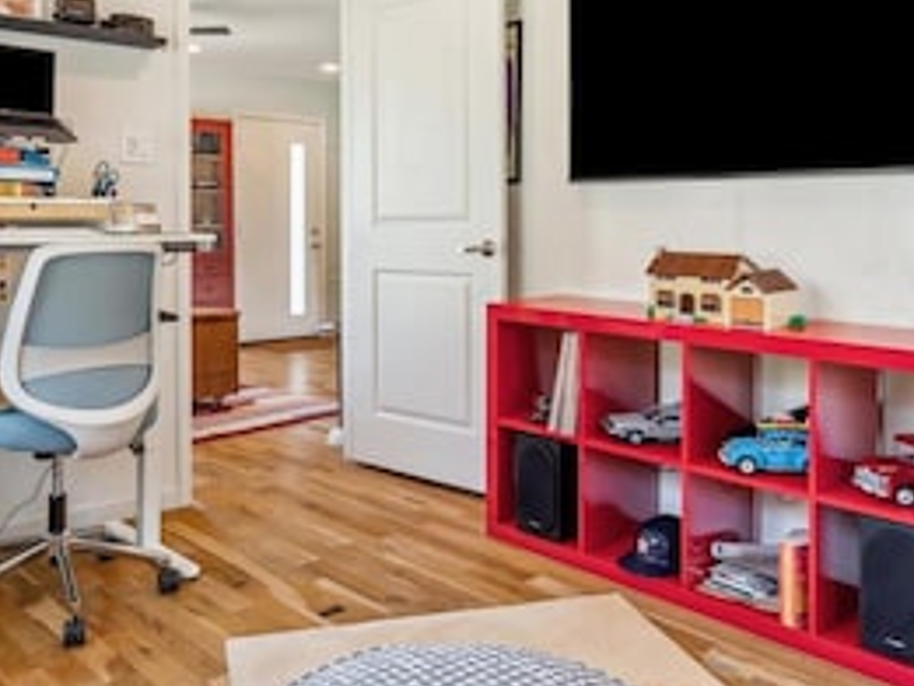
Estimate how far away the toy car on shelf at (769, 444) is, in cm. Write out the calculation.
Endpoints: (716, 451), (809, 452)
Actual size ≈ 24.7 cm
Apparent size = sqrt((809 - 716)^2 + (452 - 451)^2) = 93 px
Focal length ≈ 920 px
Depth = focal length * actual size / apparent size = 920 * 24.7 / 93 = 244.3 cm
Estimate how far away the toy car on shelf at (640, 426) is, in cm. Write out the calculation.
Endpoints: (601, 425), (680, 423)
Actual size ≈ 24.3 cm
Apparent size = sqrt((680 - 601)^2 + (425 - 423)^2) = 79 px
Depth = focal length * actual size / apparent size = 920 * 24.3 / 79 = 283.0 cm
